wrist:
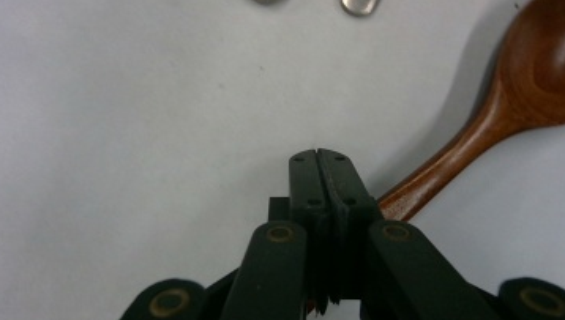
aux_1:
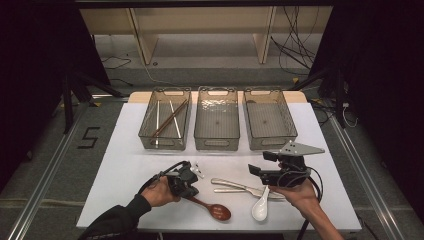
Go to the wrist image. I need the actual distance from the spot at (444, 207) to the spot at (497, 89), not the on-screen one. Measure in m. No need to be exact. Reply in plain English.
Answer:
Estimated: 0.04 m.
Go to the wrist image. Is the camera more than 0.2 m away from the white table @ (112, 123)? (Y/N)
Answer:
N
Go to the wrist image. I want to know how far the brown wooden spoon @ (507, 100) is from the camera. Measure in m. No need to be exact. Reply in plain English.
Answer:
Estimated at 0.10 m.
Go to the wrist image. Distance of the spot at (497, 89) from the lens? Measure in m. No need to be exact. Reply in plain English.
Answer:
About 0.11 m.
